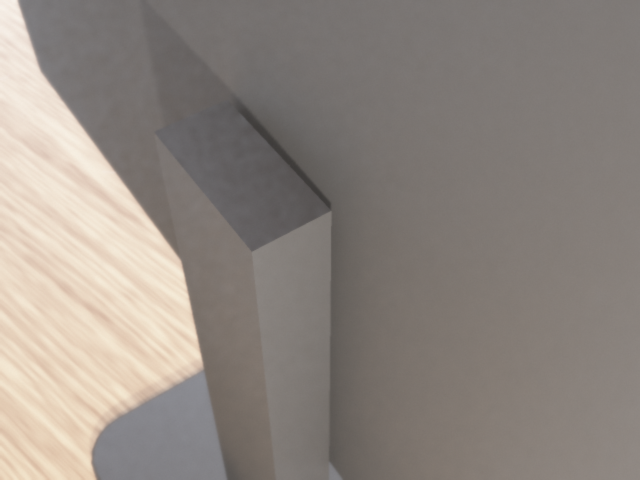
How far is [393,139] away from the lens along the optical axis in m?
0.182

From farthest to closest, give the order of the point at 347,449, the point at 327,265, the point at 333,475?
the point at 333,475
the point at 347,449
the point at 327,265

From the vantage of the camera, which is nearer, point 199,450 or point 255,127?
point 255,127

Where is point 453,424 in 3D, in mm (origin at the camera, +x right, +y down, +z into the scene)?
(36, 49, 223)

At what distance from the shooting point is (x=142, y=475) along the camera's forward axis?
0.462m

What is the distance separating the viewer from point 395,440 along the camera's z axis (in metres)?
0.268

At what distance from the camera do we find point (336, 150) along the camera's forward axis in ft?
0.686

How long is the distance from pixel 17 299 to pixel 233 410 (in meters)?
0.276

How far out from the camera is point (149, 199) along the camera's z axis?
414 mm

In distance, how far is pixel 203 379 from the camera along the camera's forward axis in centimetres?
50.1

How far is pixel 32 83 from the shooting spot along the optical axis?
27.30 inches

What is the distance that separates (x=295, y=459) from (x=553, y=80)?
0.223 m

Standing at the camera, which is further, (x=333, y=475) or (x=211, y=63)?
(x=333, y=475)

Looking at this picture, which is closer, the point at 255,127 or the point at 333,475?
the point at 255,127

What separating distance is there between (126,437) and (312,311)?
0.264 m

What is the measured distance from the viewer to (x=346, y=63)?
0.607 ft

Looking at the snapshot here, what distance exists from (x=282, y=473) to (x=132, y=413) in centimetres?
19.0

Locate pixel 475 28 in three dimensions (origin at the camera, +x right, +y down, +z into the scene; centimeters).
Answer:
(2.6, -3.6, 14.2)

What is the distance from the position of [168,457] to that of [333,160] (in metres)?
0.306

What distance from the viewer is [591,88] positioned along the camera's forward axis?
125mm

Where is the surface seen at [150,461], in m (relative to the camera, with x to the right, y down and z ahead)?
(-0.095, 0.124, 0.467)

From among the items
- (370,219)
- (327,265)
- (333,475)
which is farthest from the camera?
(333,475)

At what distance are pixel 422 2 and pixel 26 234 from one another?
493mm
